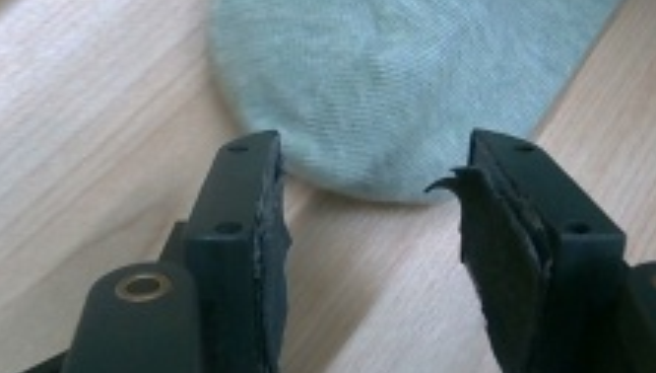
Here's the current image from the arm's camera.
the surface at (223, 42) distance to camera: 4.8 inches.
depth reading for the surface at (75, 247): 4.6 inches.
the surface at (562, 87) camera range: 6.0 inches.
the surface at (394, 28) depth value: 4.7 inches.
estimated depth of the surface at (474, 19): 5.1 inches.
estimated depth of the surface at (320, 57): 4.6 inches.
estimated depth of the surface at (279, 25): 4.6 inches.
